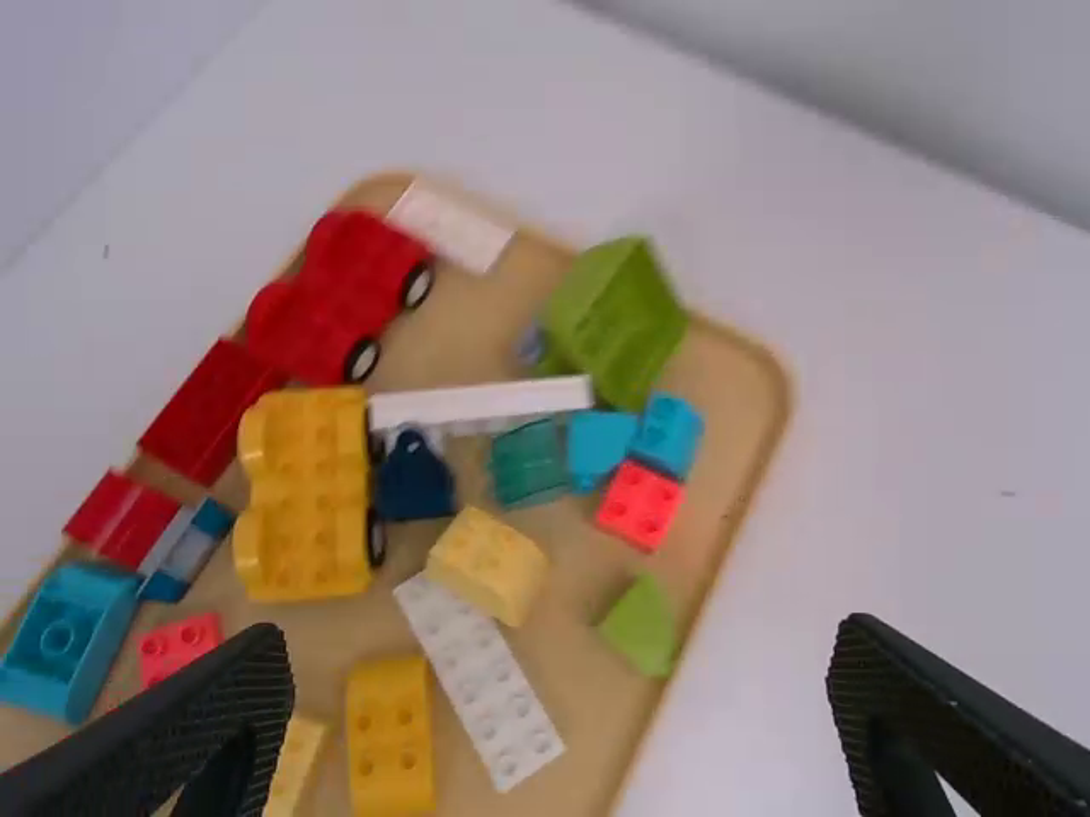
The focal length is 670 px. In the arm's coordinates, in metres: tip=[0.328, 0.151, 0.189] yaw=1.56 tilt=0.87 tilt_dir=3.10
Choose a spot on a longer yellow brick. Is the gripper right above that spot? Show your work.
Longer yellow brick: at (394, 739)
Spot straight below the gripper: (547, 691)
Gap right in the picture ≈ -0.063 m
Gap up in the picture ≈ -0.019 m
Picture right, in the arm's axes = (cos(yaw), sin(yaw)) = (cos(1.56), sin(1.56)) = (0.011, 1.000)
Picture up, in the arm's axes = (-sin(yaw), cos(yaw)) = (-1.000, 0.011)
Move = gap right × picture right + gap up × picture up = -0.063 × (0.011, 1.000) + (-0.019) × (-1.000, 0.011) = (0.018, -0.063) m
Goal = tip + move = (0.328, 0.151) + (0.018, -0.063) = (0.346, 0.088) m
Distance to move = √(0.018² + (-0.063)²) = 0.066 m
Lined up (within 0.02 m)? 0.066 ≥ 0.02, so no
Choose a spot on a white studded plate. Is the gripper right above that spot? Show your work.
White studded plate: at (479, 681)
Spot straight below the gripper: (547, 691)
Gap right in the picture ≈ -0.029 m
Gap up in the picture ≈ 0.004 m
Picture right, in the arm's axes = (cos(yaw), sin(yaw)) = (cos(1.56), sin(1.56)) = (0.011, 1.000)
Picture up, in the arm's axes = (-sin(yaw), cos(yaw)) = (-1.000, 0.011)
Move = gap right × picture right + gap up × picture up = -0.029 × (0.011, 1.000) + 0.004 × (-1.000, 0.011) = (-0.004, -0.029) m
Goal = tip + move = (0.328, 0.151) + (-0.004, -0.029) = (0.324, 0.122) m
Distance to move = √((-0.004)² + (-0.029)²) = 0.029 m
Lined up (within 0.02 m)? 0.029 ≥ 0.02, so no
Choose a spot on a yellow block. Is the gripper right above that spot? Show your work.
Yellow block: at (487, 567)
Spot straight below the gripper: (547, 691)
Gap right in the picture ≈ -0.026 m
Gap up in the picture ≈ 0.049 m
Picture right, in the arm's axes = (cos(yaw), sin(yaw)) = (cos(1.56), sin(1.56)) = (0.011, 1.000)
Picture up, in the arm's axes = (-sin(yaw), cos(yaw)) = (-1.000, 0.011)
Move = gap right × picture right + gap up × picture up = -0.026 × (0.011, 1.000) + 0.049 × (-1.000, 0.011) = (-0.049, -0.025) m
Goal = tip + move = (0.328, 0.151) + (-0.049, -0.025) = (0.279, 0.126) m
Distance to move = √((-0.049)² + (-0.025)²) = 0.055 m
Lined up (within 0.02 m)? 0.055 ≥ 0.02, so no
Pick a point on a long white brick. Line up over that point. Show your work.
Long white brick: at (479, 404)
Spot straight below the gripper: (547, 691)
Gap right in the picture ≈ -0.030 m
Gap up in the picture ≈ 0.119 m
Picture right, in the arm's axes = (cos(yaw), sin(yaw)) = (cos(1.56), sin(1.56)) = (0.011, 1.000)
Picture up, in the arm's axes = (-sin(yaw), cos(yaw)) = (-1.000, 0.011)
Move = gap right × picture right + gap up × picture up = -0.030 × (0.011, 1.000) + 0.119 × (-1.000, 0.011) = (-0.119, -0.029) m
Goal = tip + move = (0.328, 0.151) + (-0.119, -0.029) = (0.209, 0.122) m
Distance to move = √((-0.119)² + (-0.029)²) = 0.122 m
Lined up before the move (within 0.02 m)? 0.122 ≥ 0.02, so no
